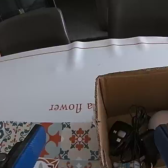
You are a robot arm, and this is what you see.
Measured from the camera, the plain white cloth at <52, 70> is 49.7 cm away.
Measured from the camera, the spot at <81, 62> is 48.9 cm away.
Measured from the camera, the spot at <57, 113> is 39.8 cm away.
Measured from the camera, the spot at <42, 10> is 55.7 cm away.
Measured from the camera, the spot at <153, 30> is 61.9 cm away.
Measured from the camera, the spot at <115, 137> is 28.9 cm away.
